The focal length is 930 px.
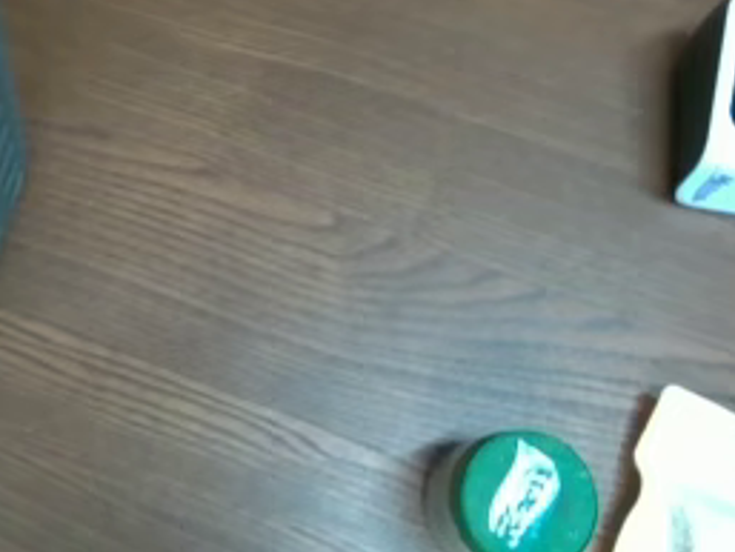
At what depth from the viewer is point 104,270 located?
53.2 cm

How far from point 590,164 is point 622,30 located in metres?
0.101

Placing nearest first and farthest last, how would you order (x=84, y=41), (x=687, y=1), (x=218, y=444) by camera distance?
(x=218, y=444) < (x=84, y=41) < (x=687, y=1)

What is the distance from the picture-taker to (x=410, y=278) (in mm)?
558

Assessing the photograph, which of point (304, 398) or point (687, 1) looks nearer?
point (304, 398)

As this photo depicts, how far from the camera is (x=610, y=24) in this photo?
2.037 ft

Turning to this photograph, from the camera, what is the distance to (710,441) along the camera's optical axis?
537 mm

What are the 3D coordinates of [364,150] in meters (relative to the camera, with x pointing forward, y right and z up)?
(0.574, -0.003, 0.078)

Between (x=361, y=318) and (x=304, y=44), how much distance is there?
18.1 cm

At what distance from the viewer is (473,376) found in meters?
0.548

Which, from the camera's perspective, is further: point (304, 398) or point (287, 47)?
point (287, 47)

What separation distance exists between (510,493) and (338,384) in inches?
4.98

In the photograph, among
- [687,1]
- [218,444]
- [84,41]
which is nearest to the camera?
[218,444]

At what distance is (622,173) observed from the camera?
59.4 centimetres

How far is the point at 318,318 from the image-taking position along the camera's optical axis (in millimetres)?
543

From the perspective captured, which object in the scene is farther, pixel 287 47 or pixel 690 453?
pixel 287 47

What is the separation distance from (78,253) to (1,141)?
113 millimetres

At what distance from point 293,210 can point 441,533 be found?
0.661ft

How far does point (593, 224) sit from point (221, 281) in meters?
0.229

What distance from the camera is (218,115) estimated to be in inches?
22.30

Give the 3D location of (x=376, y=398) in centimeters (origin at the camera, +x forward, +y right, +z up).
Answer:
(53.7, 0.3, -6.9)

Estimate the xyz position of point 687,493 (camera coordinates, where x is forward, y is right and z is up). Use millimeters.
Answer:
(529, 172, -117)

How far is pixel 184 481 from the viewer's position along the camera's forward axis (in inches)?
20.09
